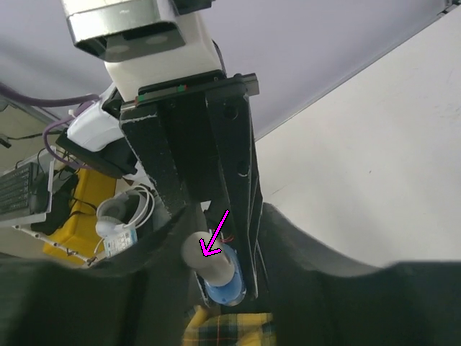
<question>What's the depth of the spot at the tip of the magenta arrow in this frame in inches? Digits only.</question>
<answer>4.4</answer>
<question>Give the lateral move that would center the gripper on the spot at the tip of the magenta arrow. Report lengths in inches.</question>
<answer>left: 0.3</answer>
